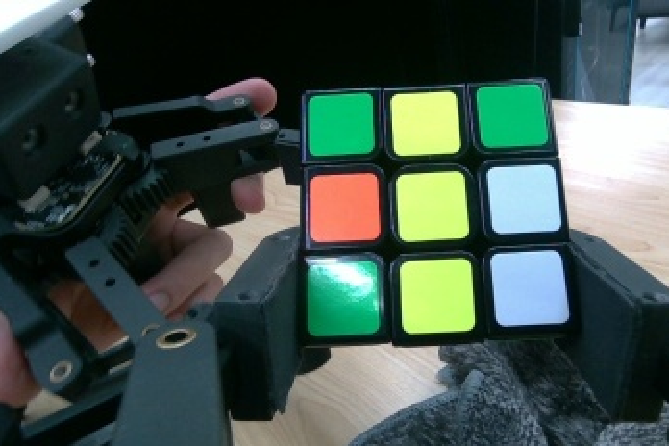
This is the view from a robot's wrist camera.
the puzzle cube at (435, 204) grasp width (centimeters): 5.8
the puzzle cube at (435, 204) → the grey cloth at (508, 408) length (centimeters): 10.1
